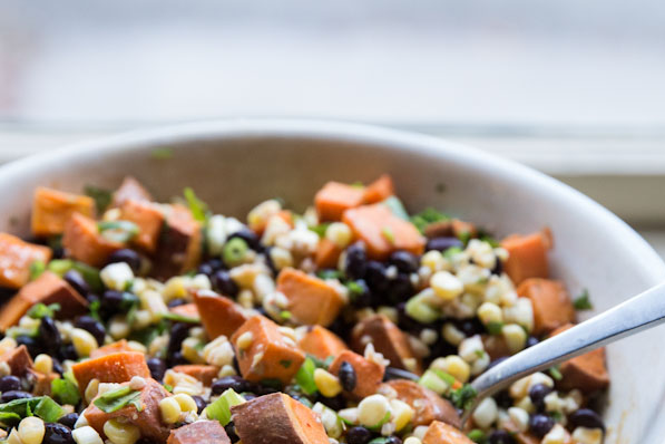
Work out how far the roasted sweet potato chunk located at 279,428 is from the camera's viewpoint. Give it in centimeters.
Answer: 51.0 centimeters or so.
